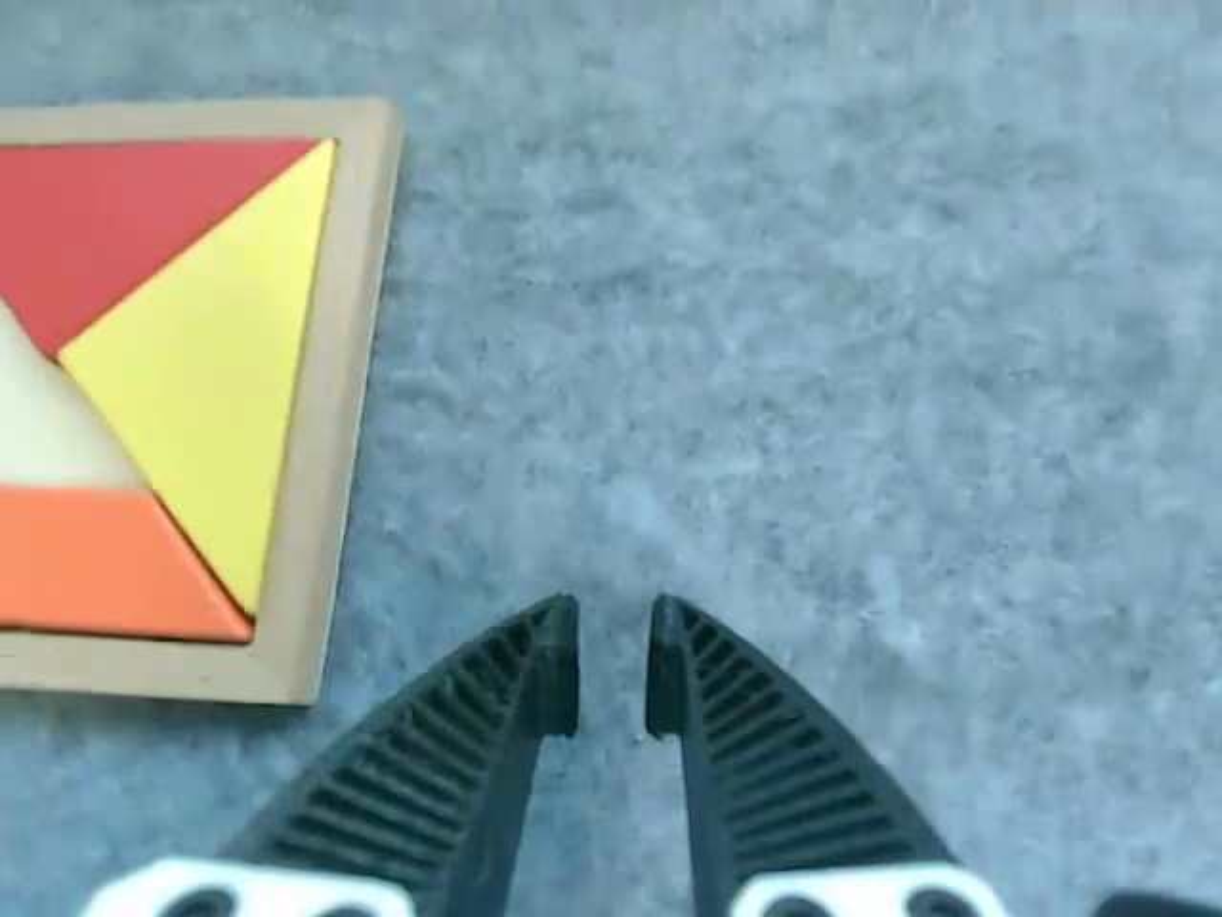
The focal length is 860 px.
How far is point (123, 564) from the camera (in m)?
0.152
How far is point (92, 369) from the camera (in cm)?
16.4
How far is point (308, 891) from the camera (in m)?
0.075
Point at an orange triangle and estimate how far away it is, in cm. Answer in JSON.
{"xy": [96, 562], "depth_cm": 15.3}
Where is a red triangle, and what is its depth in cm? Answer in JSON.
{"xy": [96, 214], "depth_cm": 17.6}
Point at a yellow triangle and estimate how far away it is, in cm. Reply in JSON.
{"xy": [188, 367], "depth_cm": 16.3}
